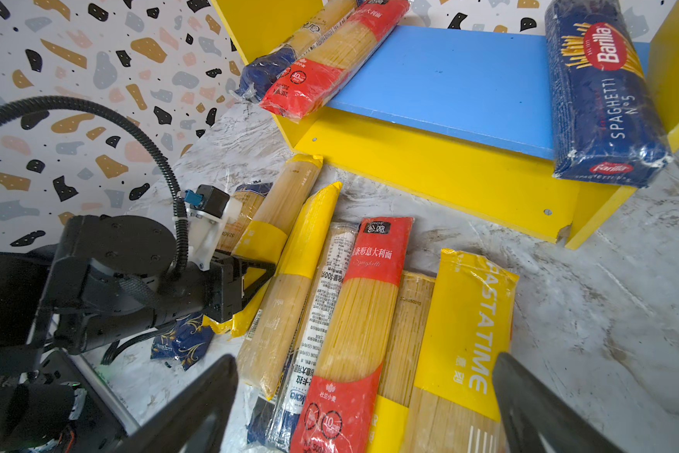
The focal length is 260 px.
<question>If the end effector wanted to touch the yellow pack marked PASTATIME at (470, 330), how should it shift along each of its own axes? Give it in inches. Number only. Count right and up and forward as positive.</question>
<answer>4, -5, 5</answer>
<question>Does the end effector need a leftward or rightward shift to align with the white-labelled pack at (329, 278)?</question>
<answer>left</answer>
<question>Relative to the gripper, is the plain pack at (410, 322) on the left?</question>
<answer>No</answer>
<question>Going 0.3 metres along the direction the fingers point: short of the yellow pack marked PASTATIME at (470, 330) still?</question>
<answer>No</answer>
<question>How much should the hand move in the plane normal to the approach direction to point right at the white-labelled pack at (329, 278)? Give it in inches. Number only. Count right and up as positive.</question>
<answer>-2, -5</answer>
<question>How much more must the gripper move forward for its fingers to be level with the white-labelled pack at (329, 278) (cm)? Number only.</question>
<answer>22</answer>
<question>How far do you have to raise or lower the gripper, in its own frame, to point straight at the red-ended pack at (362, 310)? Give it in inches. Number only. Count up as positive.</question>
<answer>-6</answer>
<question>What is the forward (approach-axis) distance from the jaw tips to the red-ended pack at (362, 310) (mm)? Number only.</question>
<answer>170</answer>
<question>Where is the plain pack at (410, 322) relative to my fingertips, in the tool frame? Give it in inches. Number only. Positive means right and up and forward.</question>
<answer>2, -6, 6</answer>
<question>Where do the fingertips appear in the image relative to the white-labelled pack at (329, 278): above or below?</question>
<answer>Below</answer>
